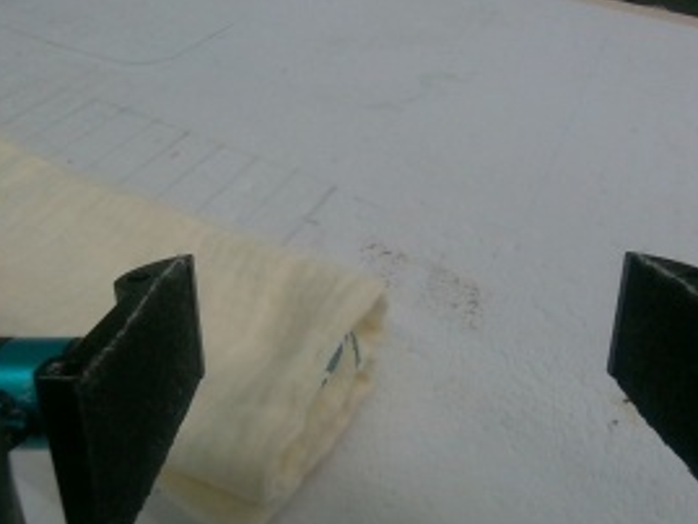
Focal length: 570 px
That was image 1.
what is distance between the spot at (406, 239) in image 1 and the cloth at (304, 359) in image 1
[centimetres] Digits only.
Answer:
8.4
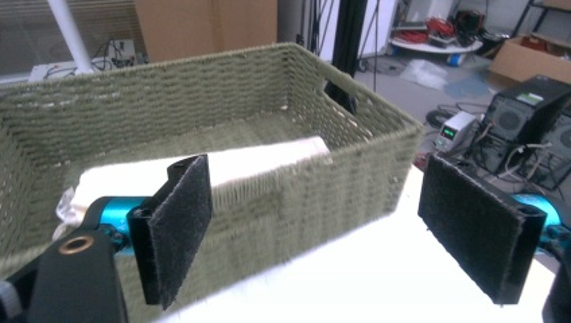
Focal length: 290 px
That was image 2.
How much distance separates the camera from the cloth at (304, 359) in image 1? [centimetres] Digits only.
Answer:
14.5
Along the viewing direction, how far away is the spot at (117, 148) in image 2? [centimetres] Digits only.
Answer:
40.8
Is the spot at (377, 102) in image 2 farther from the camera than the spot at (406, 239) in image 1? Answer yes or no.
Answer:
Yes.
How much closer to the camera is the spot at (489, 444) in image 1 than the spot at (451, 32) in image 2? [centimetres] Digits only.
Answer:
221.0
